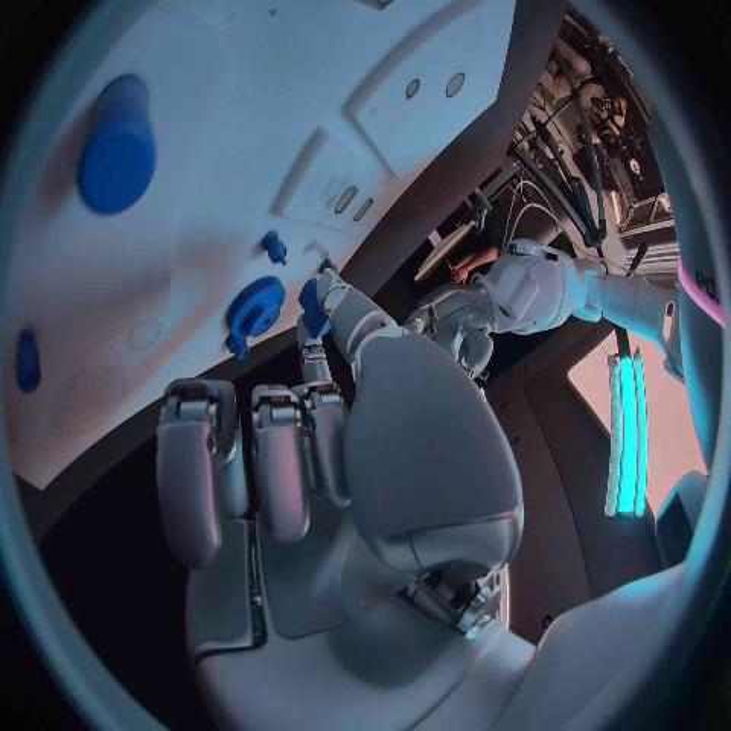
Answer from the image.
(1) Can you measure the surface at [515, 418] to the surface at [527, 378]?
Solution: 523 millimetres
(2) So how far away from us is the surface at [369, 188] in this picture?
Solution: 158 millimetres
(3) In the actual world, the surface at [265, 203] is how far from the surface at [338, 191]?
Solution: 58 millimetres
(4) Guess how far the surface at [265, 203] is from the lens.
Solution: 102 millimetres
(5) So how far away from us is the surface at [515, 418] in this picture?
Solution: 1767 millimetres
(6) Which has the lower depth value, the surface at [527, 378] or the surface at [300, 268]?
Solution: the surface at [300, 268]
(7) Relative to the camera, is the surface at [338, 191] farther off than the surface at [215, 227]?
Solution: yes
